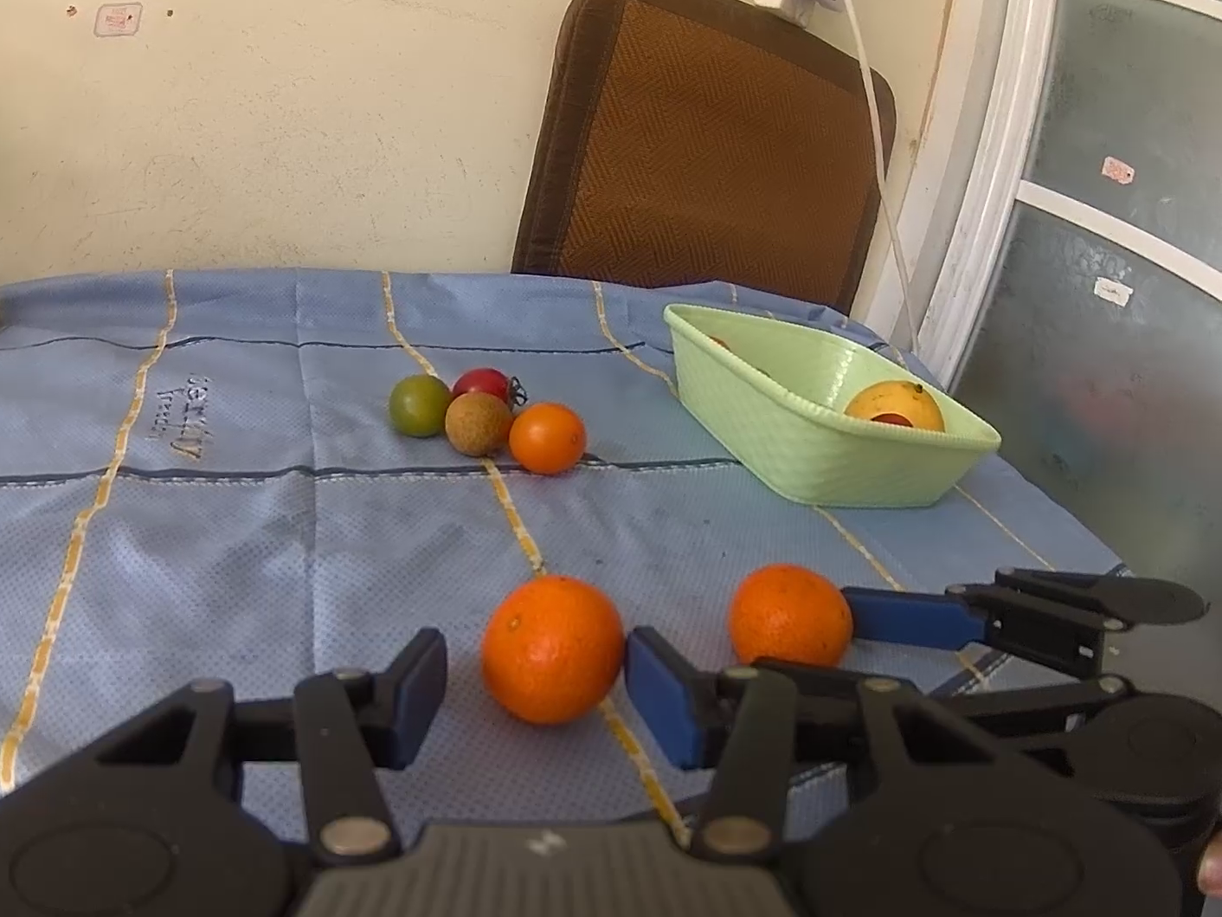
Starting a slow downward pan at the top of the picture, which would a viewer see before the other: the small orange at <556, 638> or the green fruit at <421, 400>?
The green fruit.
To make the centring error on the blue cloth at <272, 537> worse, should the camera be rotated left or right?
Right.
